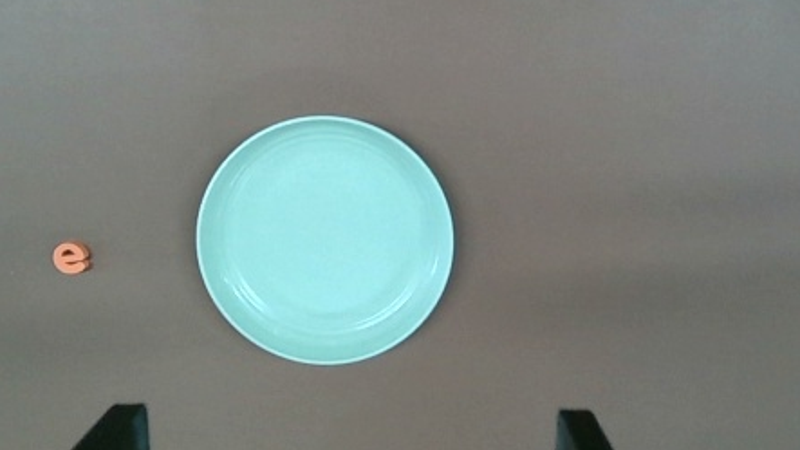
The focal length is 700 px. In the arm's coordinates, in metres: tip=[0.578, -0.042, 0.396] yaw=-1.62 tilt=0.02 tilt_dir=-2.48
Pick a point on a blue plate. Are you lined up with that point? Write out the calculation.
Blue plate: pixel (325, 223)
Where the gripper would land: (380, 182)
Offset right in the image ≈ -0.044 m
Offset up in the image ≈ -0.033 m
Image right, in the arm's axes = (cos(yaw), sin(yaw)) = (cos(-1.62), sin(-1.62)) = (-0.049, -0.999)
Image up, in the arm's axes = (-sin(yaw), cos(yaw)) = (0.999, -0.049)
Move = offset right × image right + offset up × image up = -0.044 × (-0.049, -0.999) + (-0.033) × (0.999, -0.049) = (-0.031, 0.046) m
Goal = tip + move = (0.578, -0.042) + (-0.031, 0.046) = (0.547, 0.004) m
Distance to move = √((-0.031)² + 0.046²) = 0.055 m
Lined up (within 0.02 m)? 0.055 ≥ 0.02, so no
